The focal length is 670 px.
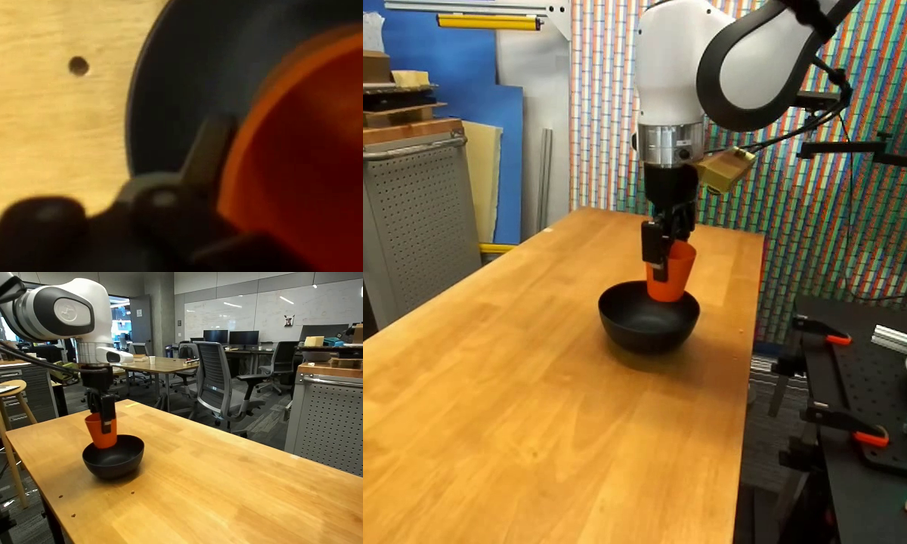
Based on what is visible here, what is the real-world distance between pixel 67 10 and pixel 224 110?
0.279 ft

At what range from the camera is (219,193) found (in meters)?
0.134

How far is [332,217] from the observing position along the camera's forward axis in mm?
210

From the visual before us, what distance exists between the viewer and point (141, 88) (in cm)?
24.2

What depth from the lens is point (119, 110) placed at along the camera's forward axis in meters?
0.314

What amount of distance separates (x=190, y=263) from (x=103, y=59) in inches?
8.49

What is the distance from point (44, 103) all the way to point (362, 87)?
0.162 meters

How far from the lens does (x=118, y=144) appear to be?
1.051ft

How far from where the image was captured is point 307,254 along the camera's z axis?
196 millimetres

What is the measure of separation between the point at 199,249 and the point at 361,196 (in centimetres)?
12.8

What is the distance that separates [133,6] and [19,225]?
196 millimetres

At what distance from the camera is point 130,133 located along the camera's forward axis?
24.6cm

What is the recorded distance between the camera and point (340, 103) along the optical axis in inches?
8.47

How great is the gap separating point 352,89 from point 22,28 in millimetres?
162

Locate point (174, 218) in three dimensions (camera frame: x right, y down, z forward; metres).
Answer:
(-0.001, 0.014, 0.115)

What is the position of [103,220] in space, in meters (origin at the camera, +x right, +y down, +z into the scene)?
(-0.014, 0.015, 0.123)

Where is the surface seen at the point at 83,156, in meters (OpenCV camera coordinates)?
(-0.046, 0.009, 0.325)

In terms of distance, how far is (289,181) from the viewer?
0.714ft
